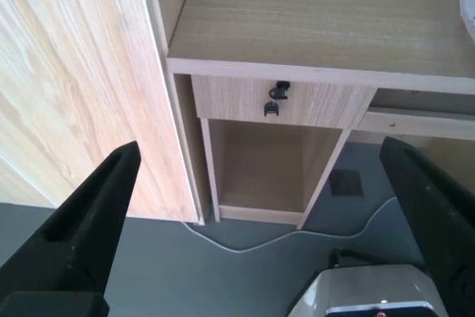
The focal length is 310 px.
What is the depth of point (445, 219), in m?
0.091
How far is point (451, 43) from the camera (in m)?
0.466
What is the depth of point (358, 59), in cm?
44.5
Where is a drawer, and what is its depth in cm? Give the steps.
Location: (329, 106)
Edges: (195, 96), (367, 108)
Size in pixels = √((367 − 195)² + (108 − 96)²) = 172 px
True size ≈ 29.0 cm
Distance from the camera = focal length × true size / size in pixels = 310 × 29.0 / 172 = 52.3 cm
